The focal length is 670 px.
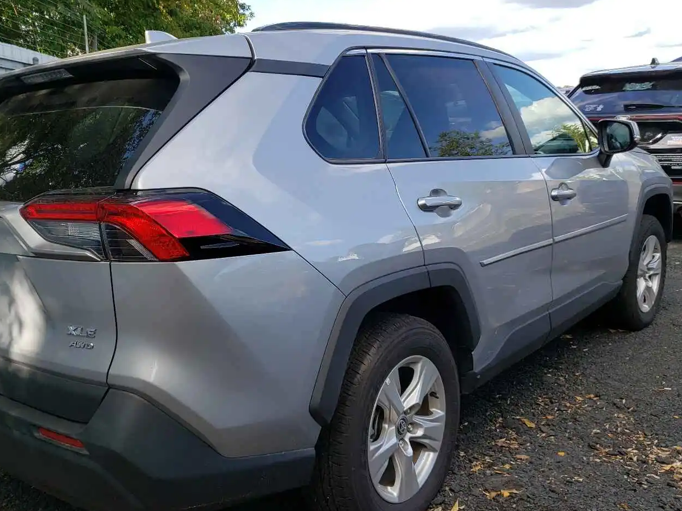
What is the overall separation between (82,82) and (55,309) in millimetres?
844

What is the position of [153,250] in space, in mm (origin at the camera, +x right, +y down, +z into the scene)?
(-493, -13, 1730)

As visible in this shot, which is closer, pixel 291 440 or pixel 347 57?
pixel 291 440

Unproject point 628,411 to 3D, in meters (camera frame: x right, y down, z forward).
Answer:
(1.48, 0.80, 3.48)

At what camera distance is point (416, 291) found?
8.27 feet

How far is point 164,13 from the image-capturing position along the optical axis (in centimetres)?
2105

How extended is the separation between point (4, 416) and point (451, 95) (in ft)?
7.23

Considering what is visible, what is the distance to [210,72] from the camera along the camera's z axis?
2014 millimetres

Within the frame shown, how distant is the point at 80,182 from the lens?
194 cm

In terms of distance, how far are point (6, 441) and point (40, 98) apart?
3.95ft

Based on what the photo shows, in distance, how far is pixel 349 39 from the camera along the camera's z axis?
8.42ft

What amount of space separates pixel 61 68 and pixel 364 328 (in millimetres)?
1356

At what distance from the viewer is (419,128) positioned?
9.02ft

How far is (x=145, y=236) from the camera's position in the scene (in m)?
1.73

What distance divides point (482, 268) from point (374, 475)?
984mm

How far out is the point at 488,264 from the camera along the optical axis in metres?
2.84

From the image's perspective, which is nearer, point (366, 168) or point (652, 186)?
point (366, 168)

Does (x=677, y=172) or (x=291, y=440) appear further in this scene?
(x=677, y=172)

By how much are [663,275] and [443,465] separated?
307 cm

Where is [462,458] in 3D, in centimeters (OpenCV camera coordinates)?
(55, 92, 302)

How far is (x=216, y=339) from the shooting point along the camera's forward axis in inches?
70.7

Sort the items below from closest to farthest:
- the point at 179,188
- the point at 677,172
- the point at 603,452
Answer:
1. the point at 179,188
2. the point at 603,452
3. the point at 677,172

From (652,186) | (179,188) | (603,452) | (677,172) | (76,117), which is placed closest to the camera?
(179,188)
